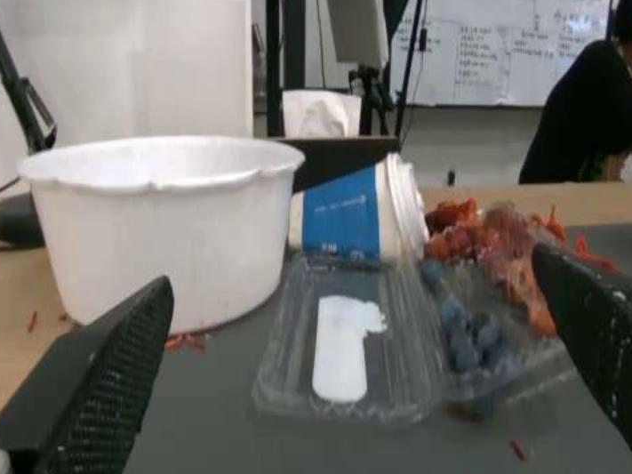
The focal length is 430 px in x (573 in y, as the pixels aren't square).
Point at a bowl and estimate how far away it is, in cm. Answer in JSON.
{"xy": [154, 214], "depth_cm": 28.0}
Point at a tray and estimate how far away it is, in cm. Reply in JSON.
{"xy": [348, 349], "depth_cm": 30.7}
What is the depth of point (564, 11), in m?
2.684
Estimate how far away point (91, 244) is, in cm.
29.1
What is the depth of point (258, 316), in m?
0.347
